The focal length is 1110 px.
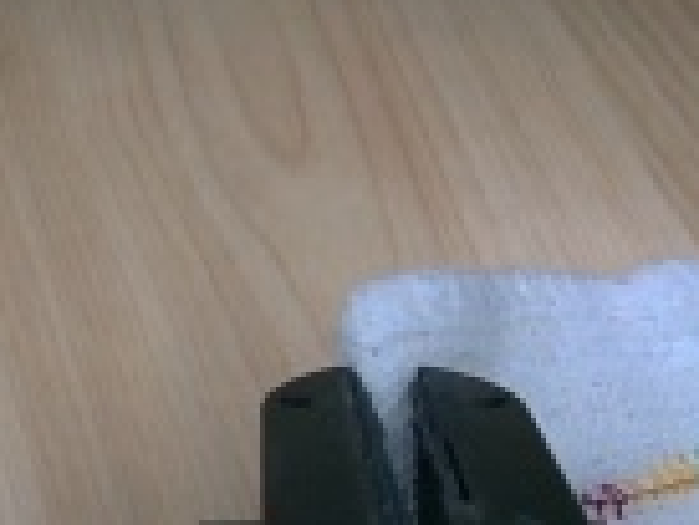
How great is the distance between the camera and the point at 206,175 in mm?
147

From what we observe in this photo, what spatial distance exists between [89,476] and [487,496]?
0.189 feet

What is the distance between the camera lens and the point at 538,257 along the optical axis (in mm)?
147

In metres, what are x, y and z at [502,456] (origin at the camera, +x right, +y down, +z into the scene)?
(0.012, 0.015, 0.086)

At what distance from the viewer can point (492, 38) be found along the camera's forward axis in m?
0.168

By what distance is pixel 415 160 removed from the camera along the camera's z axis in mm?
153

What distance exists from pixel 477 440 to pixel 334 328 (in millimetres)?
48

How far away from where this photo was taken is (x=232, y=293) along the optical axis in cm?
13.8

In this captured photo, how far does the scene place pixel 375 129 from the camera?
0.509 ft

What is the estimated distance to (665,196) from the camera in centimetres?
15.7

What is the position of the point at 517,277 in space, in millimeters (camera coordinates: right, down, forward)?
(19, 2, 131)

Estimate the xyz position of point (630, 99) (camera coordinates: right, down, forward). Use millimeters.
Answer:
(40, -23, 166)

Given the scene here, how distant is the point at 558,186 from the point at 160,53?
0.058 meters

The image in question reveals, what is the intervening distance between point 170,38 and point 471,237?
2.01 inches

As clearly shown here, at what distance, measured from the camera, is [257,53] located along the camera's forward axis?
16.0 cm

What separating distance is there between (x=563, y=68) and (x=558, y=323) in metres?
0.054

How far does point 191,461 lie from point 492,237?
51 mm

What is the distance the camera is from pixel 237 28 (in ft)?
0.531
